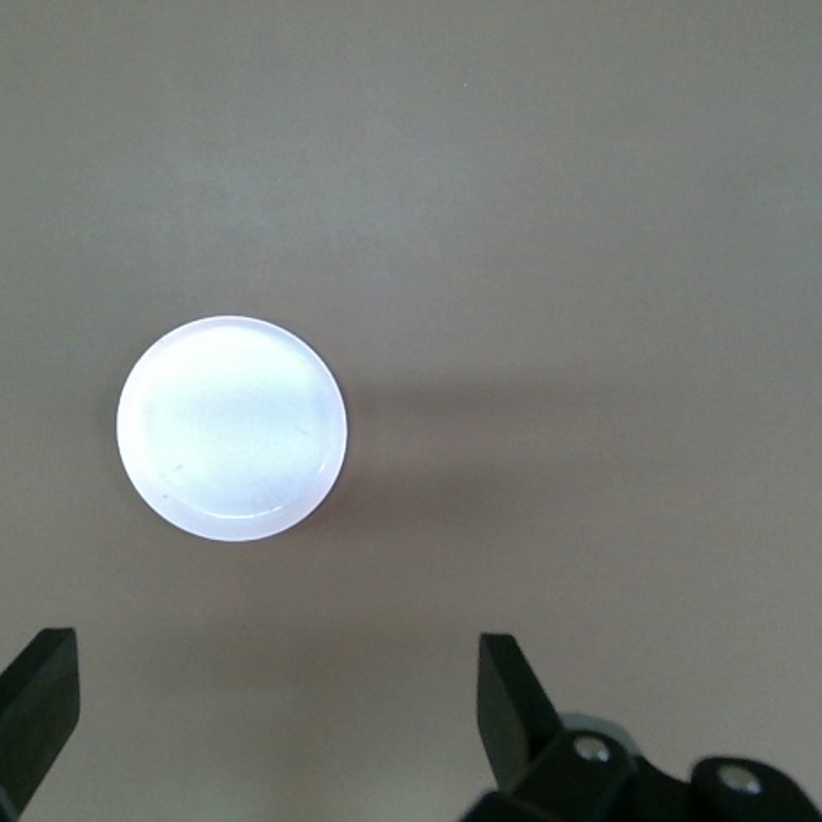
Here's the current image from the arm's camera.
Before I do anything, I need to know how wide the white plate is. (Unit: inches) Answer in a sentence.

I'd estimate 7.2 inches.

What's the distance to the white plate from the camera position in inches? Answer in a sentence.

Its depth is about 21.9 inches.

